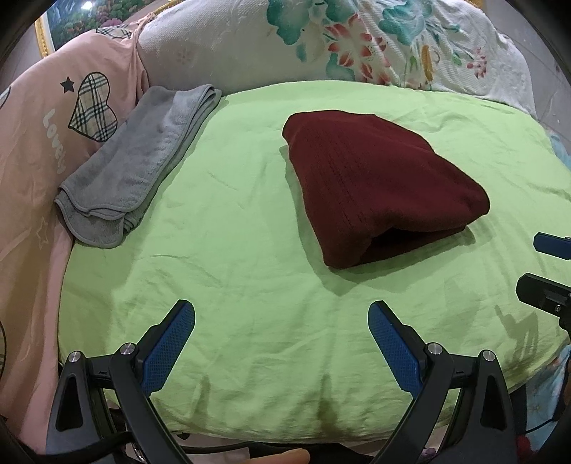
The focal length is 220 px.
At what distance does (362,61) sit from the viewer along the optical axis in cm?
43.1

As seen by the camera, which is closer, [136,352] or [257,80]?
[136,352]

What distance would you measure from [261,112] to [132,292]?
44.3 cm

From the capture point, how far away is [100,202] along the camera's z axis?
0.952 feet

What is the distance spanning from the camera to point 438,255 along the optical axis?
207mm

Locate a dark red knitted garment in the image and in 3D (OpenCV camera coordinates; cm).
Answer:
[378, 186], at (9.3, -5.1, 19.3)

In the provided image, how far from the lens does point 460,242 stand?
21.0cm

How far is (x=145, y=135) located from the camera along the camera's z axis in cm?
41.3

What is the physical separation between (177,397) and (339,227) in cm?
22.3

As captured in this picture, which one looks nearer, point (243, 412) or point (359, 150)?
point (243, 412)

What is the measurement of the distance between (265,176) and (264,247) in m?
0.131

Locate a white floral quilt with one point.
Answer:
(357, 43)

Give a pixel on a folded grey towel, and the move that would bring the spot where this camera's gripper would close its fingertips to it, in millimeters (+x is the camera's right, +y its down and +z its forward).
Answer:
(139, 168), offset (-267, -169, 209)

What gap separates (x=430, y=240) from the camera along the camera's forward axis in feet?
0.703

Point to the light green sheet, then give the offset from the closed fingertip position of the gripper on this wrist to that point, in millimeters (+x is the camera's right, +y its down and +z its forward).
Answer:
[232,271], offset (-52, 0, 100)

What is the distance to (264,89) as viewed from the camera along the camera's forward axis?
50.5cm

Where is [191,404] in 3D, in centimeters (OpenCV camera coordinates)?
(-8.3, 15.3, 14.9)

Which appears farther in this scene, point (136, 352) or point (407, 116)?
point (407, 116)

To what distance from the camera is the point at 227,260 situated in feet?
0.791

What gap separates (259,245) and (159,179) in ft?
0.834

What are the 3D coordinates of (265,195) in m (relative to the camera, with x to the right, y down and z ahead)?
(-0.022, -0.061, 0.299)
